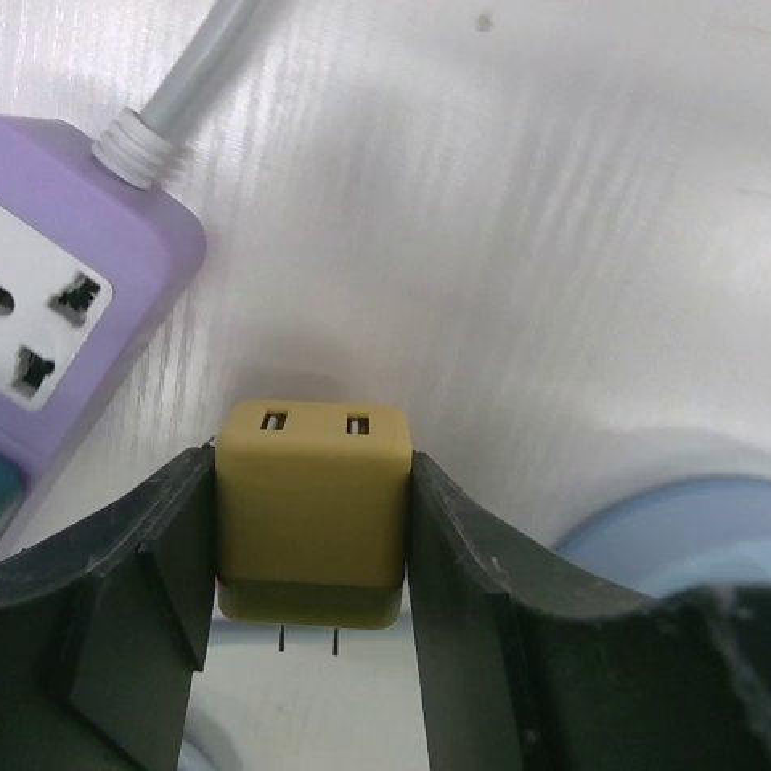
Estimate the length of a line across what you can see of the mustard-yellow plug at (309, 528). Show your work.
Real size ≈ 4.8 cm
Edge pixels: (305, 625), (316, 402)
Size in the image = √((316 − 305)² + (625 − 402)²) = 223 px
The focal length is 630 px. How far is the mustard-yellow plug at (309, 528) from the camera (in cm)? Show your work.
Distance = focal length × real size / size in the image = 630 × 4.8 / 223 = 13.6 cm
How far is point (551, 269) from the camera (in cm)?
15.0
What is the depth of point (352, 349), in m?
0.158
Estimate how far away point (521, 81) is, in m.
0.138
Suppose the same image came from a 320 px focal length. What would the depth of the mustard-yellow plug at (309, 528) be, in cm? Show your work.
Distance = focal length × real size / size in the image = 320 × 4.8 / 223 = 6.9 cm
